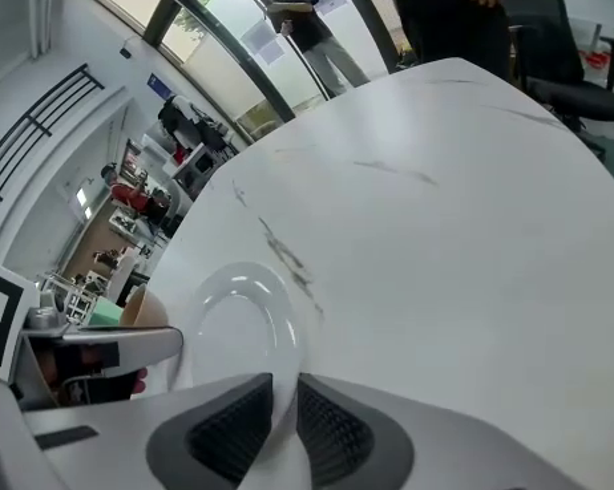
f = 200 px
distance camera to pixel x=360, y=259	0.13 m
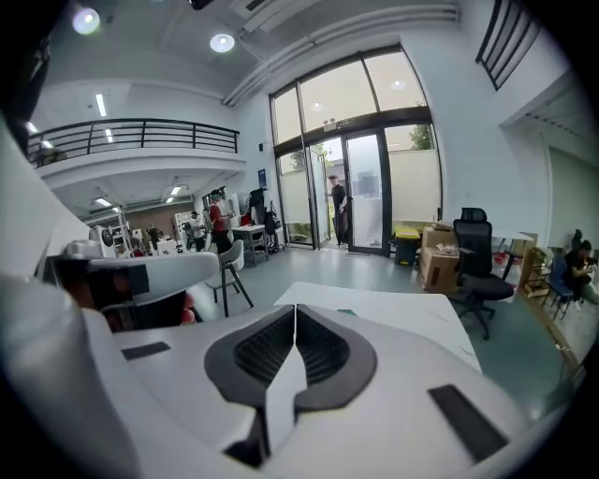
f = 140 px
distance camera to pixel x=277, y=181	3.62 m
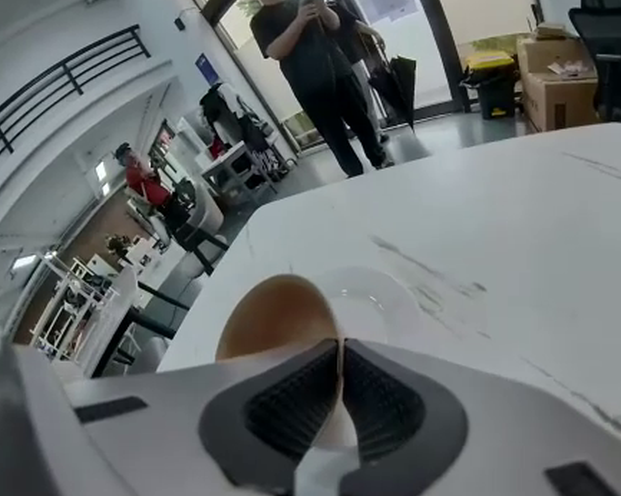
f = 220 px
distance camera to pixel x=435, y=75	1.60 m
